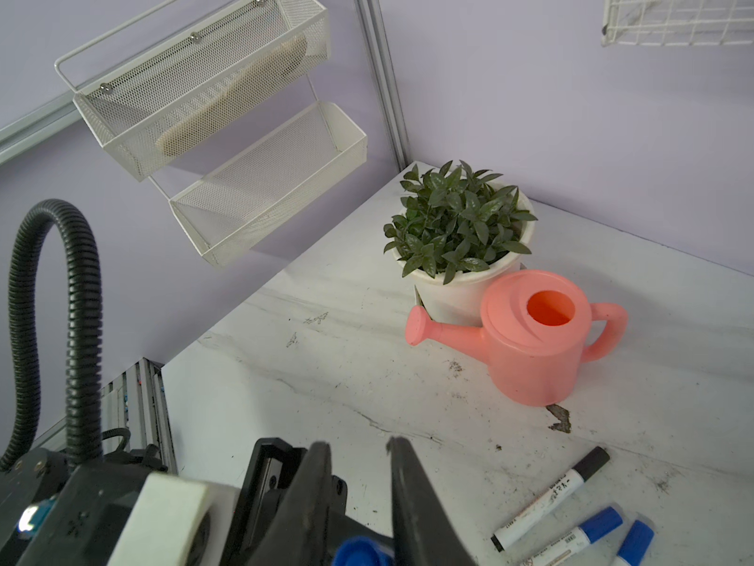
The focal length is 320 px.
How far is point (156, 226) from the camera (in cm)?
56.2
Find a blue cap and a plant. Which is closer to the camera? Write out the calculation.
Blue cap: at (604, 521), depth ≈ 28.1 cm
Plant: at (457, 228), depth ≈ 35.1 cm
Comparison: 28.1 < 35.1
Closer: blue cap
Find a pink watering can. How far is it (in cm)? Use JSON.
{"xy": [538, 313], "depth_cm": 32.8}
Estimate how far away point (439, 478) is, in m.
0.354
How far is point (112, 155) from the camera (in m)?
0.365
